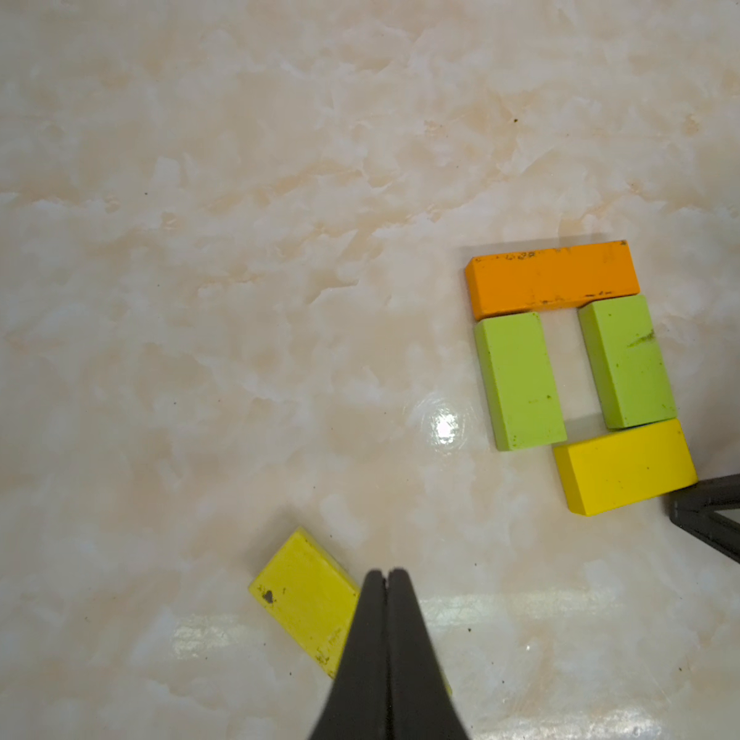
length estimate for the orange brick @ (553, 278): 9 cm
greater camera distance (the long brick @ (304, 596), the orange brick @ (553, 278)): the orange brick
the orange brick @ (553, 278)_width: 3 cm
